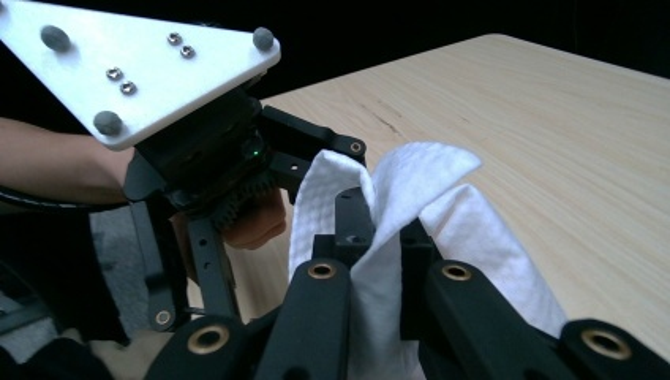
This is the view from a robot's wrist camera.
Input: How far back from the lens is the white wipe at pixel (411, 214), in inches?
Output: approximately 3.0 inches
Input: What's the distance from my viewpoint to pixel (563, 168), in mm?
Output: approximately 318 millimetres
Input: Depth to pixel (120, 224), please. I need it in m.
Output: approximately 1.400 metres
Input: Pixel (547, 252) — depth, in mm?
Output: approximately 250 millimetres
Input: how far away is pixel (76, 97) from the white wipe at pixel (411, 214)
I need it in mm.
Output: approximately 96 millimetres
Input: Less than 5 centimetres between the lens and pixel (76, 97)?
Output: no
